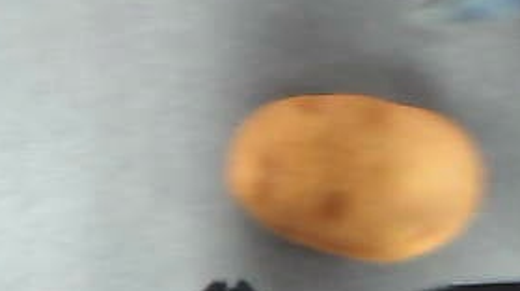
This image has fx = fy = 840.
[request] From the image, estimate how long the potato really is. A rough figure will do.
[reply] 10 cm
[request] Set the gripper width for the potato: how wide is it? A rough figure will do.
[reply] 6 cm
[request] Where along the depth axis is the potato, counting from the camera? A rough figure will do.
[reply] 30 cm
